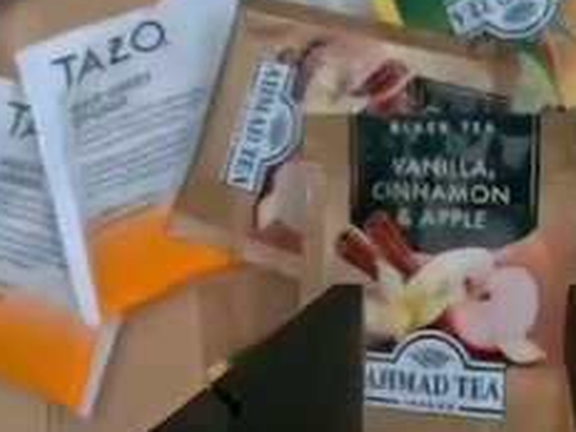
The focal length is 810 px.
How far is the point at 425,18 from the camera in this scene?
0.643ft

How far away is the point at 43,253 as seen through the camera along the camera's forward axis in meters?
0.23

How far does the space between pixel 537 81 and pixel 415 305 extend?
5.8cm

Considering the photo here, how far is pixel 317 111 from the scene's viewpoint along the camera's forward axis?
0.20m

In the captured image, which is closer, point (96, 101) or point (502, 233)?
point (502, 233)

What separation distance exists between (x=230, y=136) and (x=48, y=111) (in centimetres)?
6.3

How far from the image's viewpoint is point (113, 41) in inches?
9.42

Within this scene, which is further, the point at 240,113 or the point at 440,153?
the point at 240,113

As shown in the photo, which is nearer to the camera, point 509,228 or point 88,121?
point 509,228

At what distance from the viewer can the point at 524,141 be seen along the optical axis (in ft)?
0.57

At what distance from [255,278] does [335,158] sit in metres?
0.04

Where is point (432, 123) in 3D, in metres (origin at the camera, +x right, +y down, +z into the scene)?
(0.033, -0.021, 0.181)

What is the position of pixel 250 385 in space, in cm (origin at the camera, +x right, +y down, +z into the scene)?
(-0.3, 1.5, 7.5)

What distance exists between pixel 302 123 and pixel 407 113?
1.09 inches

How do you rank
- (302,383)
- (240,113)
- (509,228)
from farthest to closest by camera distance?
(240,113), (509,228), (302,383)

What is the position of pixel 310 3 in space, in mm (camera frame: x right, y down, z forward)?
(7, -57, 215)

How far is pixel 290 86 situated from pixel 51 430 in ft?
0.38

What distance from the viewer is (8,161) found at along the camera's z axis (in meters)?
0.25

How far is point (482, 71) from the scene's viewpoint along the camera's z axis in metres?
0.18

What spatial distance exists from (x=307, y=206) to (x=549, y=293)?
61 mm

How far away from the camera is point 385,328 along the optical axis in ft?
0.59

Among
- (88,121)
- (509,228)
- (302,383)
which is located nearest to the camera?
(302,383)

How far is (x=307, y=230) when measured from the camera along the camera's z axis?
0.638 ft
